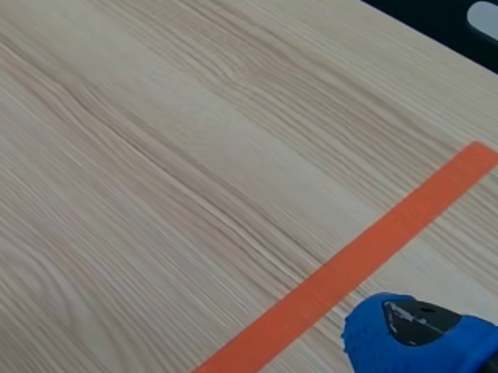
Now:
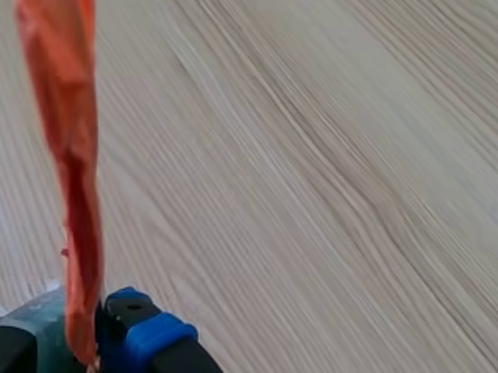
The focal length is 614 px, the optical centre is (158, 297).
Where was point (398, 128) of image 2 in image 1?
[80, 34]
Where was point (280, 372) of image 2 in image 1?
[10, 204]
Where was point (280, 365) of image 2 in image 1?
[10, 200]
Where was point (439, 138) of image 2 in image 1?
[110, 36]
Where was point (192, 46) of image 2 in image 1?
out of view
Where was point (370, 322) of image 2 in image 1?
[72, 159]
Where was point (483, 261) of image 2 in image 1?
[147, 106]
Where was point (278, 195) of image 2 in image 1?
out of view
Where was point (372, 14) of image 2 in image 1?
out of view
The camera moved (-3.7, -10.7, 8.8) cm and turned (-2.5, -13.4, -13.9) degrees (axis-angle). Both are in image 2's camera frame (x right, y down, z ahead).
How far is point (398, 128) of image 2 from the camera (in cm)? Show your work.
Same point in image 1: (80, 34)
Lens distortion: small
With the camera's turn undone = (80, 34) rotated by (2.5, 13.4, 13.9) degrees = (294, 5)
Shift in y = 5 - 128 = -123 px
Pixels from centre = 5 - 297 = -292 px
Depth = (focal length * move down - pixels from centre * move ahead) / shift = (614 * (-10.7) - (-292) * 8.8) / (-123) = (-6569.8 - (-2569.6)) / (-123) = -4000.2 / (-123) = 32.5 cm
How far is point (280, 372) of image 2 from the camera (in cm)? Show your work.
Same point in image 1: (10, 204)
Lens distortion: small
With the camera's turn undone = (10, 204) rotated by (2.5, 13.4, 13.9) degrees = (184, 164)
Shift in y = 164 - 372 = -208 px
Pixels from centre = 164 - 297 = -133 px
Depth = (focal length * move down - pixels from centre * move ahead) / shift = (614 * (-10.7) - (-133) * 8.8) / (-208) = (-6569.8 - (-1170.4)) / (-208) = -5399.4 / (-208) = 26.0 cm
